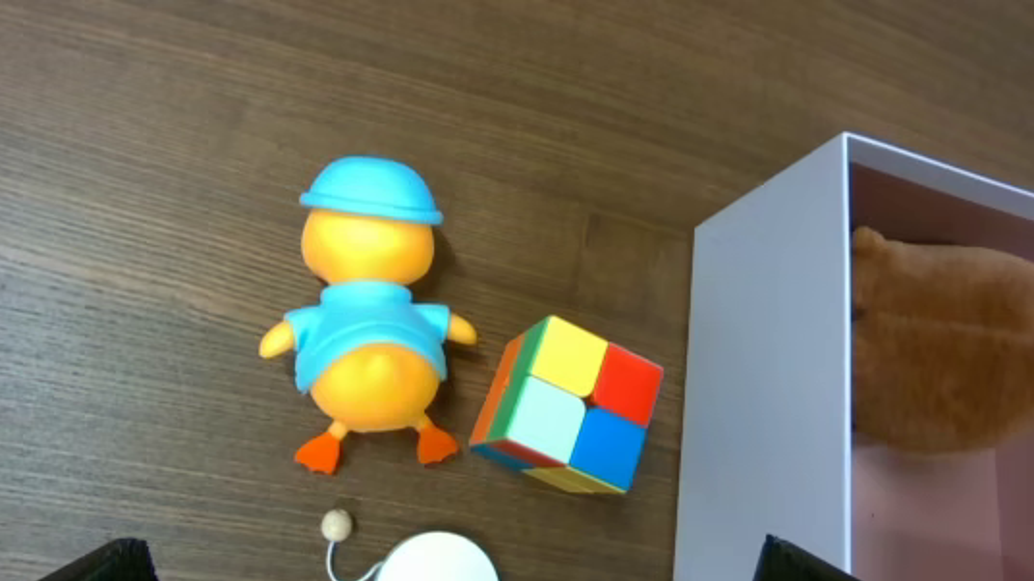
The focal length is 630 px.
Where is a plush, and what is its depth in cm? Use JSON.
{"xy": [963, 311], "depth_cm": 25.4}
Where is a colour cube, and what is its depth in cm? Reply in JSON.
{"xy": [564, 417], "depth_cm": 22.1}
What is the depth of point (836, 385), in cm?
20.7
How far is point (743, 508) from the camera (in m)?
0.240
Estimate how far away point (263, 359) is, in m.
0.250
